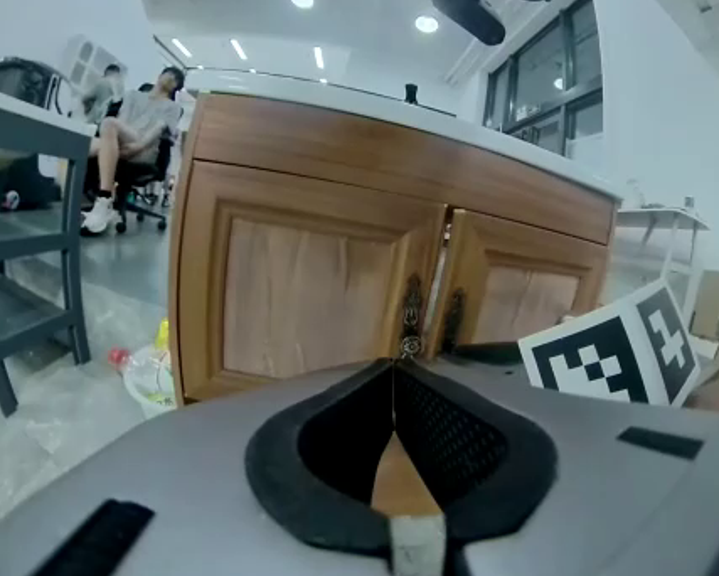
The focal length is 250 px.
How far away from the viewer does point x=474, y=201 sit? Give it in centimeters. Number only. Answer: 24.3
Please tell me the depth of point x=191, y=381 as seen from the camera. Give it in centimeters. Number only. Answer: 28.8
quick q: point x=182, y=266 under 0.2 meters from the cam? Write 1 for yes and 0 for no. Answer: 0
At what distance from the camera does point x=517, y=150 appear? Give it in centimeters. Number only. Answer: 22.4
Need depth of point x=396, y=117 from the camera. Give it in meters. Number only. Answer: 0.213
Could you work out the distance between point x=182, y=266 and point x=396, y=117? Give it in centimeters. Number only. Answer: 27.5
